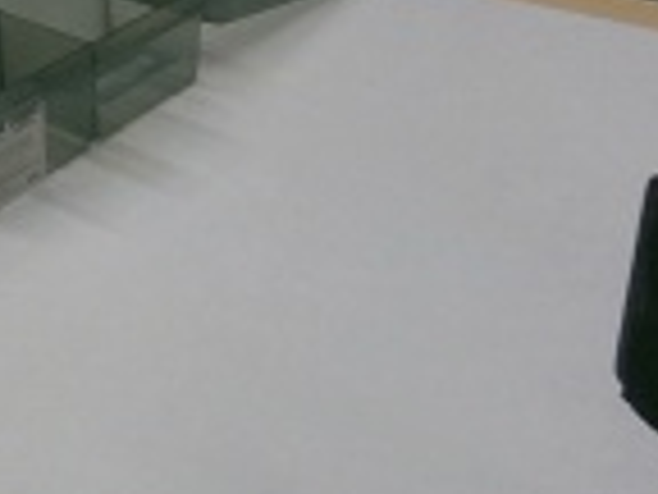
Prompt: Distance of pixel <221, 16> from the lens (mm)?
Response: about 390 mm

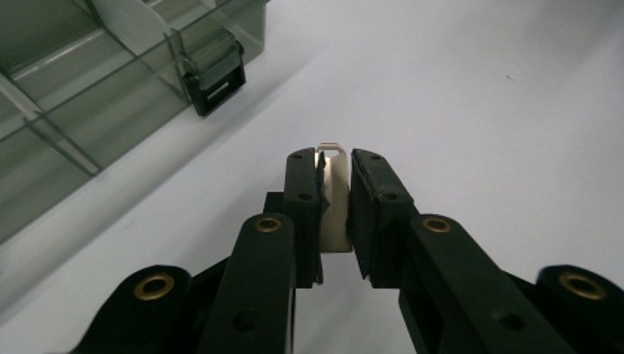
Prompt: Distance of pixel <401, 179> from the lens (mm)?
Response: about 146 mm

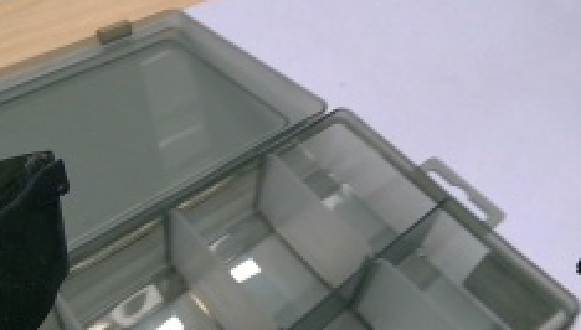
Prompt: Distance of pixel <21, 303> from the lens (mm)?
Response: about 77 mm

